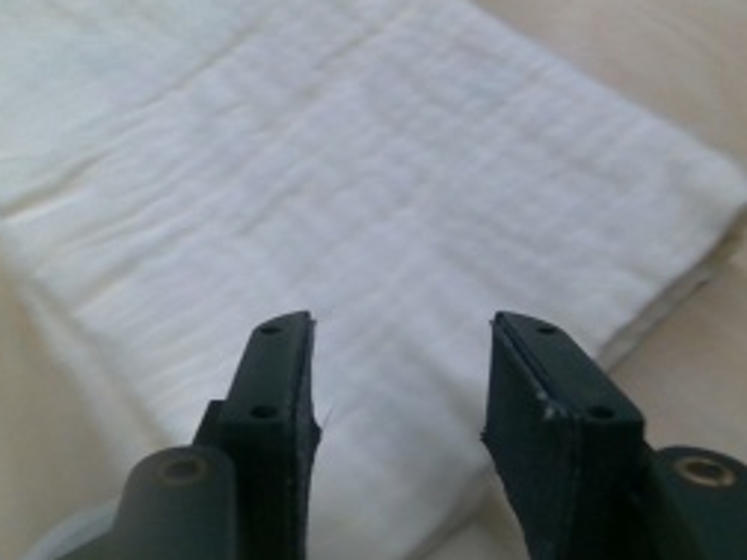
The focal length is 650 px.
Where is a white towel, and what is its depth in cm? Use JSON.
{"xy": [256, 143], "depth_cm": 18.5}
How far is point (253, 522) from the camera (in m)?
0.073
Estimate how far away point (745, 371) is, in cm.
13.0
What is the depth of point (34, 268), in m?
0.174
